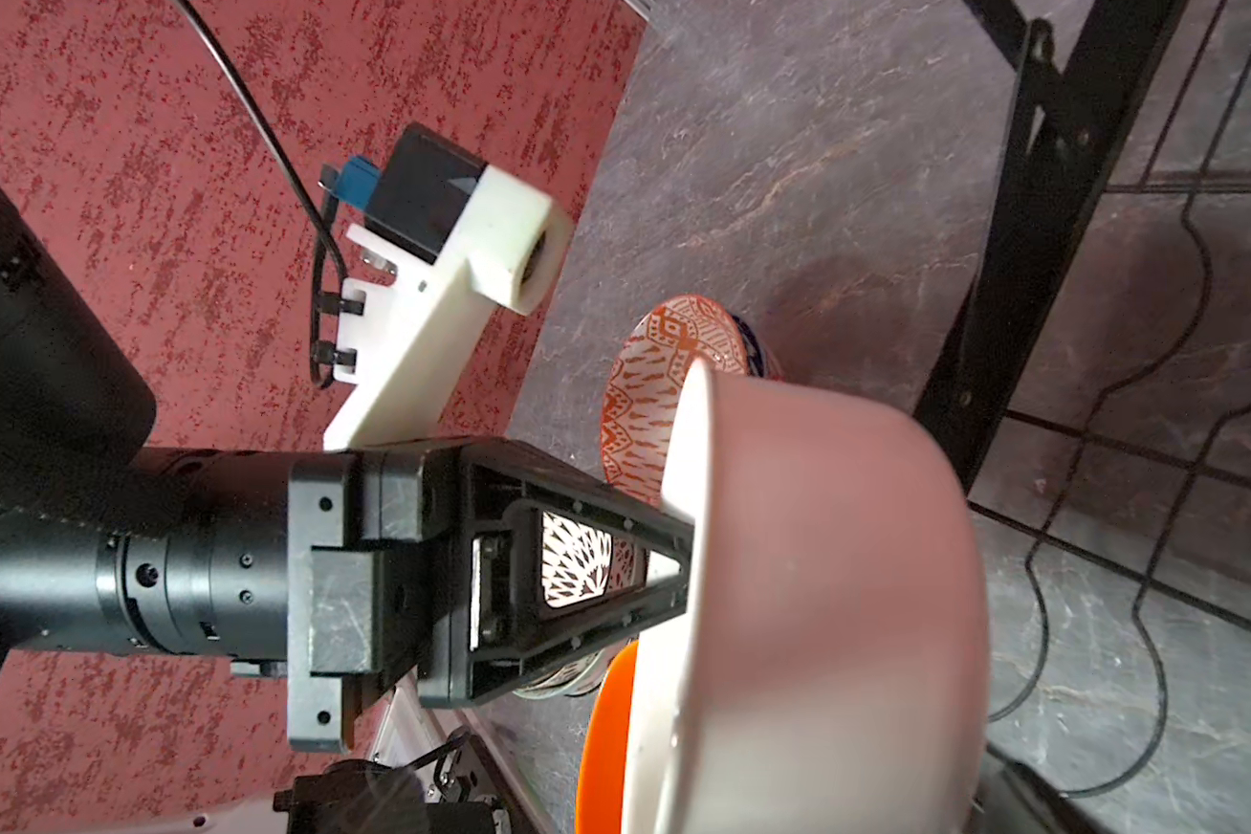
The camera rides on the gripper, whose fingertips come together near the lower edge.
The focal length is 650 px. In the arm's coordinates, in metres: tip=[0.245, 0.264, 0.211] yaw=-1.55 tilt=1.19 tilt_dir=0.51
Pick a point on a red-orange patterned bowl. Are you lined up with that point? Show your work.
Red-orange patterned bowl: at (647, 378)
Spot straight below the gripper: (689, 805)
Gap right in the image ≈ -0.188 m
Gap up in the image ≈ 0.216 m
Image right, in the arm's axes = (cos(yaw), sin(yaw)) = (cos(-1.55), sin(-1.55)) = (0.021, -1.000)
Image up, in the arm's axes = (-sin(yaw), cos(yaw)) = (1.000, 0.021)
Move = gap right · image right + gap up · image up = -0.188 · (0.021, -1.000) + 0.216 · (1.000, 0.021) = (0.212, 0.193) m
Target = tip + move = (0.245, 0.264) + (0.212, 0.193) = (0.457, 0.457) m
Length of the move = √(0.212² + 0.193²) = 0.287 m
Lined up (within 0.02 m)? 0.287 ≥ 0.02, so no
